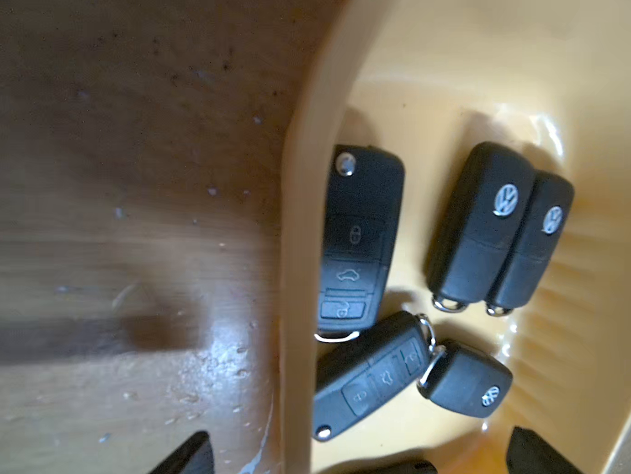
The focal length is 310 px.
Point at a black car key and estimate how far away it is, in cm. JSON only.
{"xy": [494, 186], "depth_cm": 12.6}
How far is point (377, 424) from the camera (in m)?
0.170
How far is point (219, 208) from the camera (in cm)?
10.2
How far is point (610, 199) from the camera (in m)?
0.149
